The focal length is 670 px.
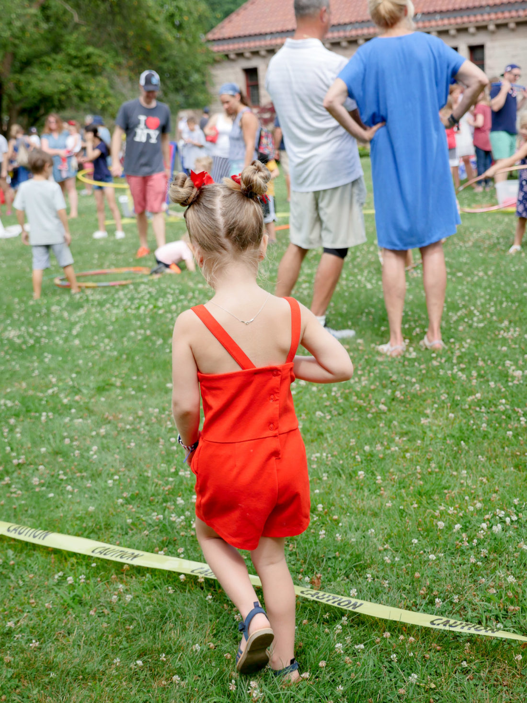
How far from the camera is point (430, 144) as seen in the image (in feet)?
15.8

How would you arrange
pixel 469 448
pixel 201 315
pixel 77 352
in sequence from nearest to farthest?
pixel 201 315
pixel 469 448
pixel 77 352

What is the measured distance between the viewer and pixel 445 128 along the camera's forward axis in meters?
5.13

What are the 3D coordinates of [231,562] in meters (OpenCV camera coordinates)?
(-0.11, 0.74, 2.35)

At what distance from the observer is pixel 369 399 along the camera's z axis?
175 inches

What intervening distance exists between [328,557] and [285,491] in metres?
0.88

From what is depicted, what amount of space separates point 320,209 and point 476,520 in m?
3.26

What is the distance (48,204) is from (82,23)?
106 feet

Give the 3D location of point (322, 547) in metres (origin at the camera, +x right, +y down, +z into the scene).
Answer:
(0.26, 0.88, 3.00)

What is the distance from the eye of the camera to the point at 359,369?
4941 mm

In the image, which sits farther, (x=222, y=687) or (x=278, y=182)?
(x=278, y=182)

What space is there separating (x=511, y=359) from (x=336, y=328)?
1.70 m

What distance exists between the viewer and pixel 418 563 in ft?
9.15

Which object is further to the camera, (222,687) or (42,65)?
(42,65)

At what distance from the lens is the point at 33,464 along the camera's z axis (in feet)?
13.7

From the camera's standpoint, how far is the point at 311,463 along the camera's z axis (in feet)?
12.2

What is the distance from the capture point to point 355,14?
35.6 meters

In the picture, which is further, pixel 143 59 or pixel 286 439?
pixel 143 59

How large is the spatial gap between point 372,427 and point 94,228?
1237 centimetres

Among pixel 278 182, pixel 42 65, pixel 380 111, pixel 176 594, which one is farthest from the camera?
pixel 42 65

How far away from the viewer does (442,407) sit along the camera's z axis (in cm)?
420

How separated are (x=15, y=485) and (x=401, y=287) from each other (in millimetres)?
3095

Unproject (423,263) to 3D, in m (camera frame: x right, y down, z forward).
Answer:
(1.22, -0.67, 5.13)
